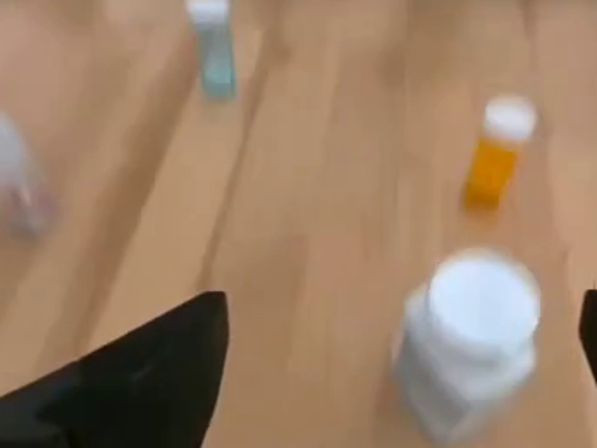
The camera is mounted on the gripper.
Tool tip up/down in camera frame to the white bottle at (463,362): down
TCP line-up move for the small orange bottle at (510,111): right by 0.071 m / up by 0.006 m
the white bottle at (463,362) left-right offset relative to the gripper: right by 0.029 m
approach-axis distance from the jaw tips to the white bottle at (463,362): 0.065 m
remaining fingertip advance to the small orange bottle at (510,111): 0.188 m
